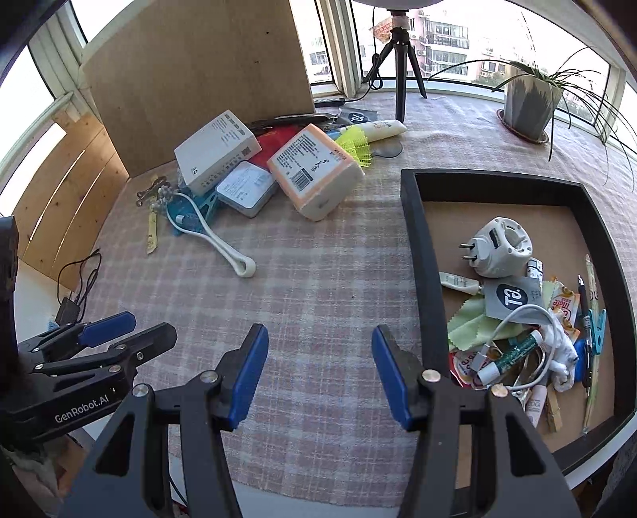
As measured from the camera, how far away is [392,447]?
163 millimetres

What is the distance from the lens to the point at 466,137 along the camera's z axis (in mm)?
323

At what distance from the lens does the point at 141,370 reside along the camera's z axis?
0.792 ft

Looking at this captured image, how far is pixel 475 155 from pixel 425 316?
0.948ft

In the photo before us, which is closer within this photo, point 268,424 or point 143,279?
point 268,424

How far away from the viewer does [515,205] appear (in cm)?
24.4

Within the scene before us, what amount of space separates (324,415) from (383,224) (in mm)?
210

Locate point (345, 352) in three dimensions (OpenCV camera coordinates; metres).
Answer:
(0.024, 0.080, 0.215)

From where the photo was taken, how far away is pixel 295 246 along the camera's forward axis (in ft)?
0.92

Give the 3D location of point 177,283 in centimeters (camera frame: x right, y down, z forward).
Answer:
(-19.3, 2.5, 29.3)

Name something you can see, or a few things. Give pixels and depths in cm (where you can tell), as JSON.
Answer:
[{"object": "potted plant", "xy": [530, 104]}, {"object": "cardboard panel", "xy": [199, 80], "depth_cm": 33.2}, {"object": "black tray", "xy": [422, 247], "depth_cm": 19.7}, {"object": "tripod", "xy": [402, 64], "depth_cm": 29.5}, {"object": "white cable", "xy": [555, 336]}, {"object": "green tube", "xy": [514, 353], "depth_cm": 14.9}]

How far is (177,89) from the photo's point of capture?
34.3 cm

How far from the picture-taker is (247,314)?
0.827 feet

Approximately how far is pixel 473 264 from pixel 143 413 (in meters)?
0.26

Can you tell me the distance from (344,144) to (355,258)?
149 millimetres

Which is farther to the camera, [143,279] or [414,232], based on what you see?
[143,279]

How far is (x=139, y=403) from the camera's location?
0.06 m

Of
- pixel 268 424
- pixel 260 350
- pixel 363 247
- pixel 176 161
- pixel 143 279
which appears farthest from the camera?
pixel 176 161
